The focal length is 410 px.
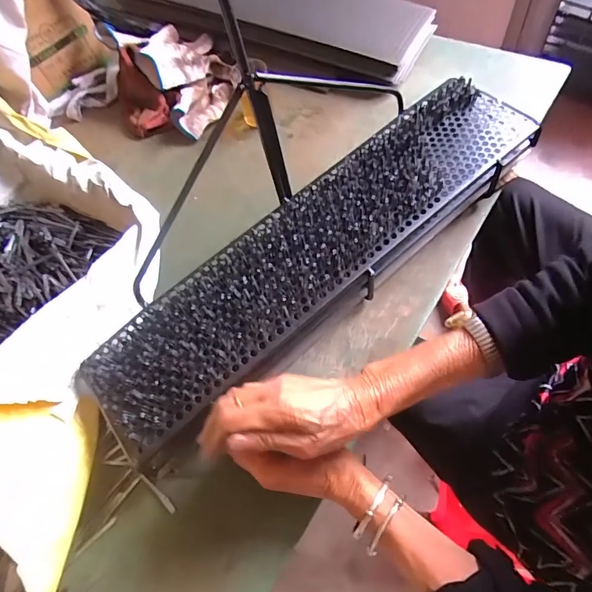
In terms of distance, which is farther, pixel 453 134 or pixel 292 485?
pixel 453 134

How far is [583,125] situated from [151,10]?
51.47 inches

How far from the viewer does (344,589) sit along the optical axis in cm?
83.8

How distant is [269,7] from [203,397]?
90.5cm

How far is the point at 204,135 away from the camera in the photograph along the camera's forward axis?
0.68m

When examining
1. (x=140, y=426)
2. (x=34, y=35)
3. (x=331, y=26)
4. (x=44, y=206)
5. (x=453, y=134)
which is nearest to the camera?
(x=140, y=426)

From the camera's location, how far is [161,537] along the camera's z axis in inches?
16.82

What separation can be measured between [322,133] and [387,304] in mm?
330

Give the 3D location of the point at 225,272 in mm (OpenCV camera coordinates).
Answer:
(-79, -26, 466)

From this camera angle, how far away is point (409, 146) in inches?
19.66

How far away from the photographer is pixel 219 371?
418mm

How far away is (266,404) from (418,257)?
295 mm

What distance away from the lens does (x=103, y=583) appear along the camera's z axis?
1.351ft

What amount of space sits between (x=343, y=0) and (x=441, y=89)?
0.41 m

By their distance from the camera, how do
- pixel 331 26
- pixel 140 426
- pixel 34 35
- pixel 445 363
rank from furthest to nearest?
1. pixel 331 26
2. pixel 34 35
3. pixel 140 426
4. pixel 445 363

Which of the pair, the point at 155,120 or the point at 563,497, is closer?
the point at 563,497

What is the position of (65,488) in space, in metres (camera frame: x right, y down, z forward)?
(-0.222, 0.185, 0.403)

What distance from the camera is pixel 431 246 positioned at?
530 millimetres

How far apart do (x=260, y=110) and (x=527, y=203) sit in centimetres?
46.5

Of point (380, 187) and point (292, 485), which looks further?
point (380, 187)

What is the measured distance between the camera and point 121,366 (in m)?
0.43

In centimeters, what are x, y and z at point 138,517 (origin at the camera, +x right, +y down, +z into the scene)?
(-16.4, 23.2, 43.4)

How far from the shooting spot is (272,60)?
744mm
